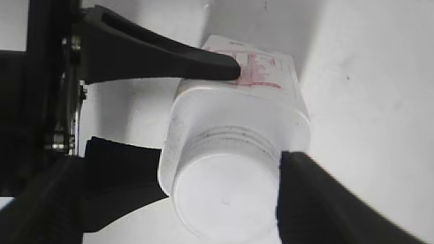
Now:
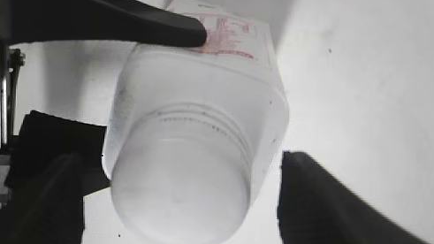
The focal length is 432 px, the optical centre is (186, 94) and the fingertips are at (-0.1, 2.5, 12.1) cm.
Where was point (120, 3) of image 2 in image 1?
[169, 47]
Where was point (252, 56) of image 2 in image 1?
[279, 86]
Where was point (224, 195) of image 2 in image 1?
[261, 199]
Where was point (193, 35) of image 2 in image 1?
[228, 70]
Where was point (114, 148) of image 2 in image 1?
[169, 165]
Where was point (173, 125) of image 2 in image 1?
[219, 144]
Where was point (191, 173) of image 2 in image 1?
[234, 182]
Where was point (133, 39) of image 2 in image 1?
[180, 75]
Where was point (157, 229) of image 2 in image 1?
[208, 228]
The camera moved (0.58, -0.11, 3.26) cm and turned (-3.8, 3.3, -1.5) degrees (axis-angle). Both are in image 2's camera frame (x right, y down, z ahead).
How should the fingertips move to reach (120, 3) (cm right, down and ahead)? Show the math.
Match in image 1: (169, 47)
Lens distortion: small
Corrected for the turn = (169, 47) rotated by (3.8, -3.3, 1.5) degrees = (145, 17)
Disparity in x = 145 - 120 = 25 px
Pixels from centre = 145 - 186 = -41 px
Depth = (focal length * move right - pixels from centre * move ahead) / disparity = (432 * 0.58 - (-41) * 3.26) / 25 = (250.56 - (-133.66)) / 25 = 384.22 / 25 = 15.4 cm
Right of the camera = (x - centre x) * depth / focal length = (120 - 186) * 15.4 / 432 = -2.4 cm
Down from the camera = (y - centre y) * depth / focal length = (3 - 94) * 15.4 / 432 = -3.2 cm
Offset = (right, down, depth) - fingertips = (-2.4, -3.2, 15.4) - (-0.1, 2.5, 12.1) = (-2.3, -5.7, 3.3) cm
Would the fingertips close on that exact spot? no
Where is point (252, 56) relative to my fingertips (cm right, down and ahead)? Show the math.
Match in image 1: (279, 86)
Lens distortion: small
Corrected for the turn = (279, 86) rotated by (3.8, -3.3, 1.5) degrees = (254, 60)
Disparity in y = 60 - 56 = 4 px, too small to triangulate
Estimated depth ~ 15.1 cm
Right of the camera = (x - centre x) * depth / focal length = (252 - 186) * 15.1 / 432 = 2.3 cm
Down from the camera = (y - centre y) * depth / focal length = (56 - 94) * 15.1 / 432 = -1.3 cm
Offset = (right, down, depth) - fingertips = (2.3, -1.3, 15.1) - (-0.1, 2.5, 12.1) = (2.4, -3.8, 3.0) cm
Would the fingertips close on that exact spot? no
